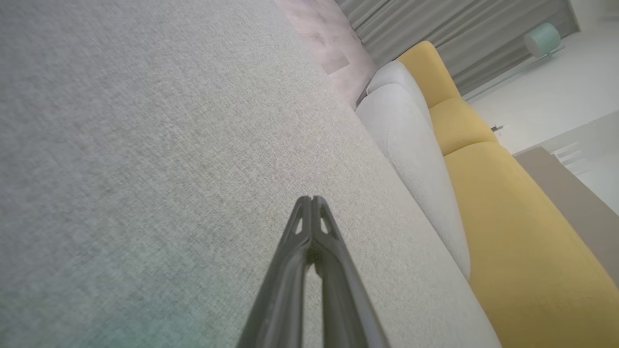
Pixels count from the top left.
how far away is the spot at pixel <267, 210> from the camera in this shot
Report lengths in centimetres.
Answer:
15.5
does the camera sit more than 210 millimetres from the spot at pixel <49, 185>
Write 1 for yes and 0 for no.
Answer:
0
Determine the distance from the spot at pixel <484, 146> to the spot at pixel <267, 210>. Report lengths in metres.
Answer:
1.642
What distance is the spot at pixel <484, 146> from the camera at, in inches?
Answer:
54.3
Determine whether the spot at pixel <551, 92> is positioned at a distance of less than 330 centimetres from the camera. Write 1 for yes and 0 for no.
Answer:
1
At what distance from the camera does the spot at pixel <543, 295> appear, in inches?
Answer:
24.8
